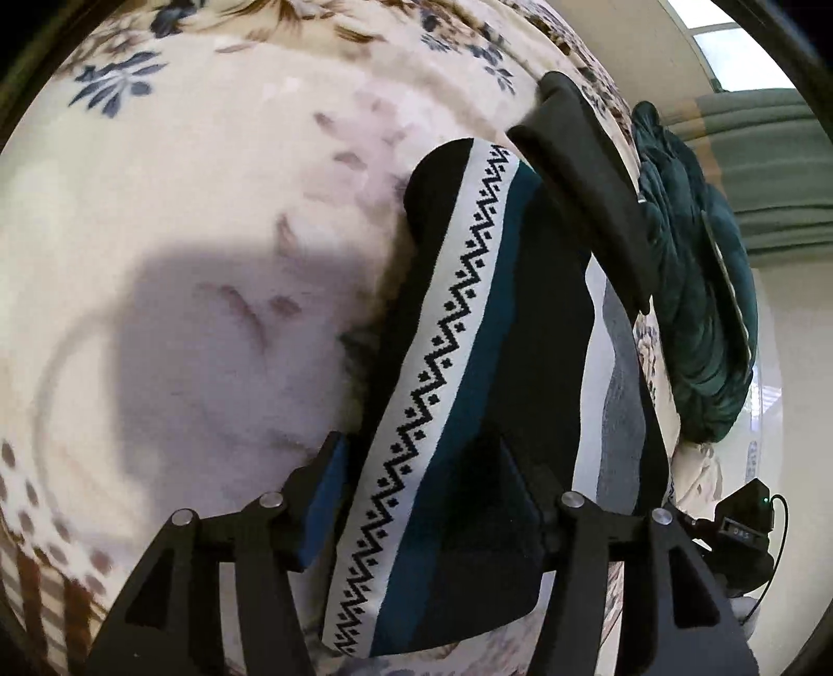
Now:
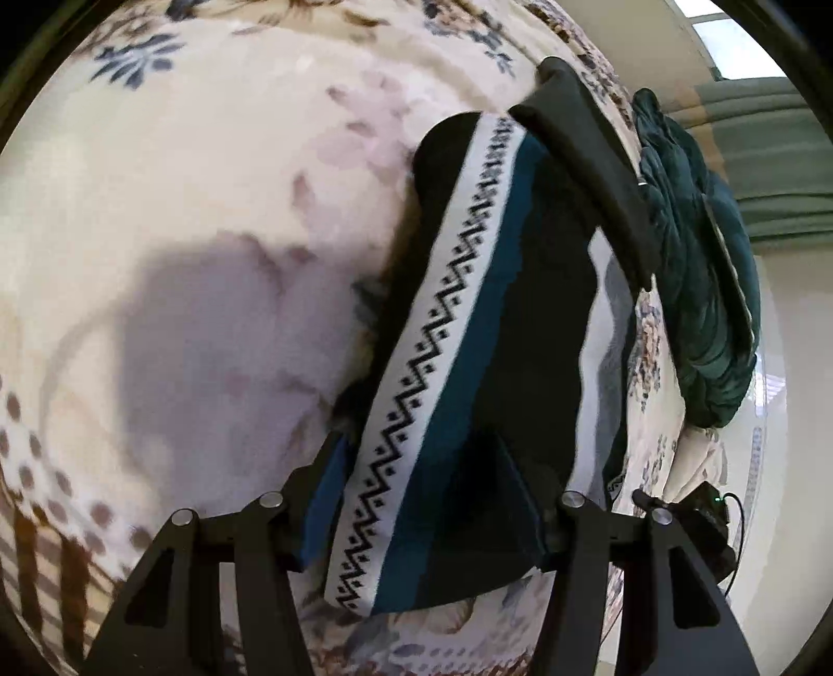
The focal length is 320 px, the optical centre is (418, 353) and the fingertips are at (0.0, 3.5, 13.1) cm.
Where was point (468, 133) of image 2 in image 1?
[462, 161]
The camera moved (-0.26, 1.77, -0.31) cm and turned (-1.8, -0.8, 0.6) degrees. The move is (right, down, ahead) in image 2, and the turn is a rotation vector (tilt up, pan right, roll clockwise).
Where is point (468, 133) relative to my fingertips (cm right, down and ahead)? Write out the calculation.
Match in image 1: (462, 161)
Lens distortion: too large to triangulate
Depth by eye ≈ 13.7 cm
Right of the camera ≈ 2.6 cm
Down from the camera ≈ -11.5 cm
Offset = (right, down, depth) − fingertips = (2.6, -11.5, 13.7) − (0.0, 3.5, 13.1) = (2.6, -15.0, 0.6) cm
Between the fingers? no
